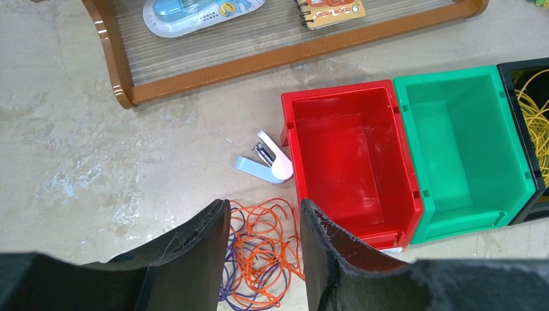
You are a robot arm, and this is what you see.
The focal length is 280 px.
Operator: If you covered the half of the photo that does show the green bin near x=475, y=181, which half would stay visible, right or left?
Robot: Left
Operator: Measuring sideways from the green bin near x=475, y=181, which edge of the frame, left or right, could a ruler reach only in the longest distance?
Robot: Left
